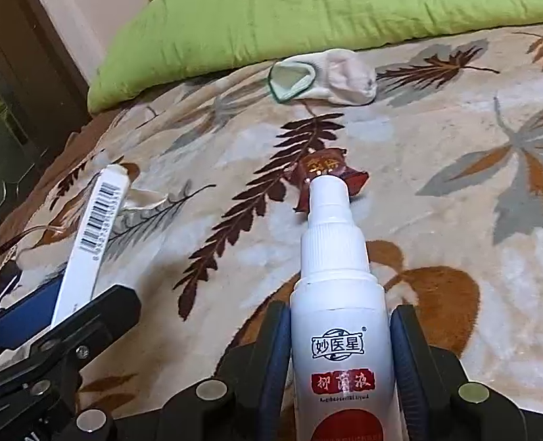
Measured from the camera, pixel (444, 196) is 0.239 meters away.
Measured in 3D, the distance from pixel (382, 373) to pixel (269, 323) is 0.035 meters.
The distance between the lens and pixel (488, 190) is 0.226 meters.
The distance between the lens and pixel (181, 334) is 0.242 meters.
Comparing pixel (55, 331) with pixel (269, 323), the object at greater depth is pixel (55, 331).
